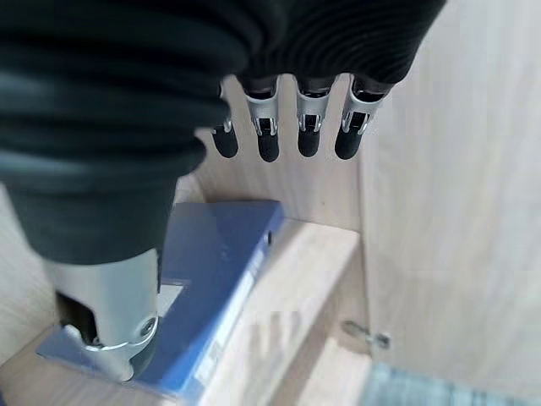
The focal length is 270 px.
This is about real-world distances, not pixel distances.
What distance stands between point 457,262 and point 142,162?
456 mm

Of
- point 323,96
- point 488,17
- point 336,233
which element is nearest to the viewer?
point 323,96

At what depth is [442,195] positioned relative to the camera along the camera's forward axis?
329mm

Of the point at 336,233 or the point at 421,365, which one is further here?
the point at 421,365

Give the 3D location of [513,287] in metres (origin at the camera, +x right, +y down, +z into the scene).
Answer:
(0.356, 0.100, 0.361)

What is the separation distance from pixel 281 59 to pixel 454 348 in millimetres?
610

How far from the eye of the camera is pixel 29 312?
14.37 inches

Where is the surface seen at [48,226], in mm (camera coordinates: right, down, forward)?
(-40, 2, 50)

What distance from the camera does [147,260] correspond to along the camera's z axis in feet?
0.210

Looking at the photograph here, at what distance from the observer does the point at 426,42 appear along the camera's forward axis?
0.817 feet

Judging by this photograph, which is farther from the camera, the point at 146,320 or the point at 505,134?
the point at 505,134

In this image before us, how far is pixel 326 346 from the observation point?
0.655 m

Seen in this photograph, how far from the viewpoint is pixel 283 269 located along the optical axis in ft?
1.309

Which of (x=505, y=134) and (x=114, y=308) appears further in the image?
(x=505, y=134)

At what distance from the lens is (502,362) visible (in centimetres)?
45.4

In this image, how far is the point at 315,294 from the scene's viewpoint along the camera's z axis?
14.03 inches

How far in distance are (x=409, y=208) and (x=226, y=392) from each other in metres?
0.321

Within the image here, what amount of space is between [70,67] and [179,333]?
32.1cm

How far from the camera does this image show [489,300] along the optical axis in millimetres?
391

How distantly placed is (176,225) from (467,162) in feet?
1.415

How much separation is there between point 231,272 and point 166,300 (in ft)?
0.303

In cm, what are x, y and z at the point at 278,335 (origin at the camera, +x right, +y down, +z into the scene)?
(2.6, 14.7, 32.2)

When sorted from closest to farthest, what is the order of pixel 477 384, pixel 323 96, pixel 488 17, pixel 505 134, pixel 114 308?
pixel 114 308 → pixel 323 96 → pixel 488 17 → pixel 505 134 → pixel 477 384
